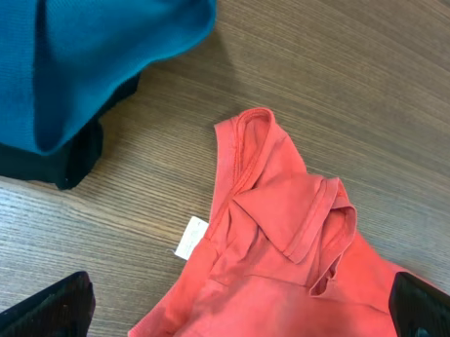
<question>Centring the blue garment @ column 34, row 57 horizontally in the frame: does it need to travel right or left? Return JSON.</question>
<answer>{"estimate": "right"}</answer>
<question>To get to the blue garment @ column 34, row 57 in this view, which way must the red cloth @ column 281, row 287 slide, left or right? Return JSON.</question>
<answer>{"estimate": "left"}</answer>
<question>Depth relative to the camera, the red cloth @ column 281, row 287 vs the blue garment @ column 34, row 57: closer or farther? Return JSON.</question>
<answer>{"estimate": "farther"}</answer>
